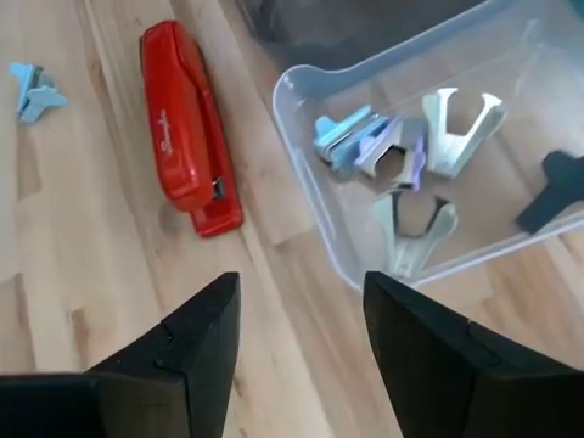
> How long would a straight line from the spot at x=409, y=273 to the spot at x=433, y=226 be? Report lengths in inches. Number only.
1.3
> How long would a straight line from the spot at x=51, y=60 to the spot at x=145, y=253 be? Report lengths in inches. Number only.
10.0
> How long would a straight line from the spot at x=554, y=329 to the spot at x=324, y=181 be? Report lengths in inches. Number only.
6.6
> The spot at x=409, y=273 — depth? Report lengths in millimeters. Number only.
252
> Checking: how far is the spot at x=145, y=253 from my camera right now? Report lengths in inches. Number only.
12.5
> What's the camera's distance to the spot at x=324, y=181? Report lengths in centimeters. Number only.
29.2
